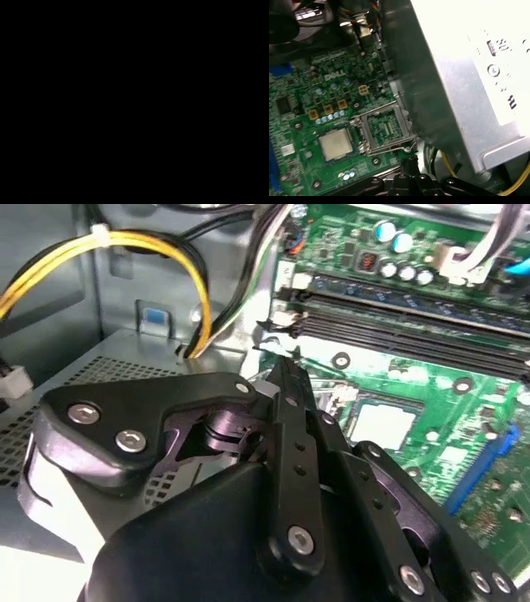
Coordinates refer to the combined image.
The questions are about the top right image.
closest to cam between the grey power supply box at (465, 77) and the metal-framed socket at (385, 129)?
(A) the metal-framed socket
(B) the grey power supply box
(B) the grey power supply box
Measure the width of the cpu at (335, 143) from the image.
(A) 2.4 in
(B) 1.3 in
(B) 1.3 in
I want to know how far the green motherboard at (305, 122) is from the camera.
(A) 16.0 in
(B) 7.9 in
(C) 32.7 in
(B) 7.9 in
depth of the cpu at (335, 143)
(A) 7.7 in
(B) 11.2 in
(A) 7.7 in
